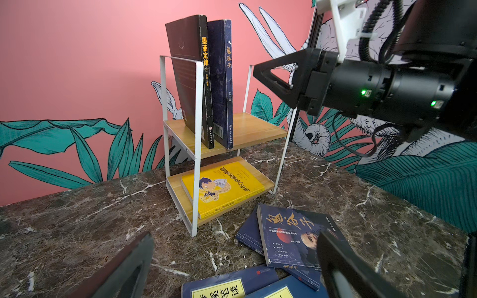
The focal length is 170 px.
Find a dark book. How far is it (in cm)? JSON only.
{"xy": [219, 28], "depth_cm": 24.5}
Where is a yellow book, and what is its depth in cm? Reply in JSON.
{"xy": [229, 184], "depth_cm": 50.0}
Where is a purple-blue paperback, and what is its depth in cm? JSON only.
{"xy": [247, 235], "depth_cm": 40.6}
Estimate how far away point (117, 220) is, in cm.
41.8
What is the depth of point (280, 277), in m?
0.346
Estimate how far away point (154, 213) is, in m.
0.447
